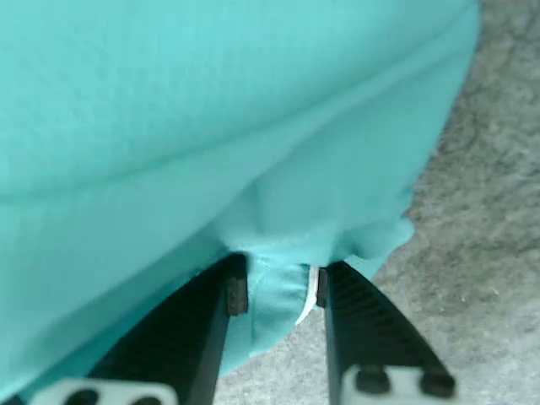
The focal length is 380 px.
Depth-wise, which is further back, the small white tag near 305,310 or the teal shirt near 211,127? Between the small white tag near 305,310 and the teal shirt near 211,127, the object deeper in the scene is the small white tag.
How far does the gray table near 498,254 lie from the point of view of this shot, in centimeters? Seen from the camera, the gray table near 498,254 lies at a depth of 14.2 cm.
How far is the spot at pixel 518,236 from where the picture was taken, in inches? In camera coordinates, the spot at pixel 518,236 has a depth of 5.4 in.
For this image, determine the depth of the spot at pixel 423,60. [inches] The spot at pixel 423,60 appears at a camera distance of 3.5 in.
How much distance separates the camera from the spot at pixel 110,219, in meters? Along the camera's viewing axis, the spot at pixel 110,219 is 0.098 m out.
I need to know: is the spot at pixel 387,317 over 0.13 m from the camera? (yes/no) no
